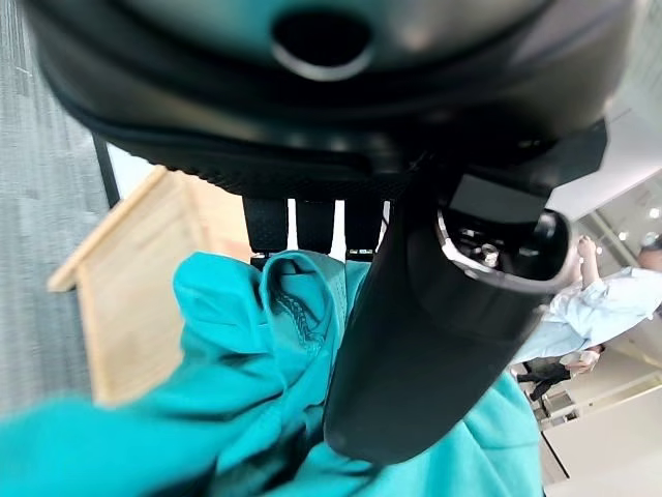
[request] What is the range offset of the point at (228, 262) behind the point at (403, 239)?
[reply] I'd say 5.8 cm.
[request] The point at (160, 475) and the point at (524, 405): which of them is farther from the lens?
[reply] I'd go with the point at (524, 405).
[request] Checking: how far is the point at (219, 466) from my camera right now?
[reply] Looks like 8.9 cm.
